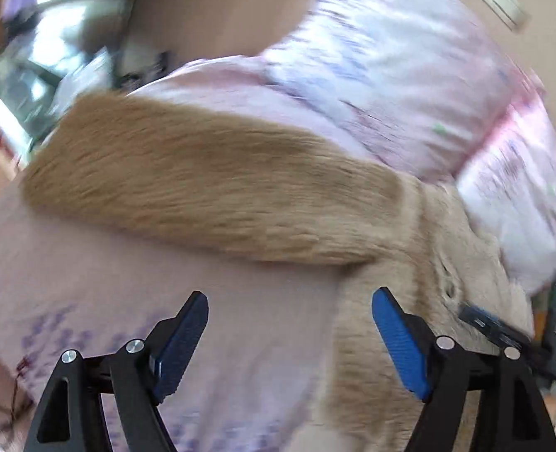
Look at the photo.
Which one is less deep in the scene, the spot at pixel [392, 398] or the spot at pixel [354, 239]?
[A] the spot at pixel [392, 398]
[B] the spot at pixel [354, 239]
[A] the spot at pixel [392, 398]
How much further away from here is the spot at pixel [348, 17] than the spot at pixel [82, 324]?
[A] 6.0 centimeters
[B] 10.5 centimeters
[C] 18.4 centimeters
[C] 18.4 centimeters
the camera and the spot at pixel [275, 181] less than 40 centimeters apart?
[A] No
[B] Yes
[B] Yes
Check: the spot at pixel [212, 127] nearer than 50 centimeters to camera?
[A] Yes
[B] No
[A] Yes
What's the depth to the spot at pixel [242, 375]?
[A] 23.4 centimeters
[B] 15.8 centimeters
[B] 15.8 centimeters
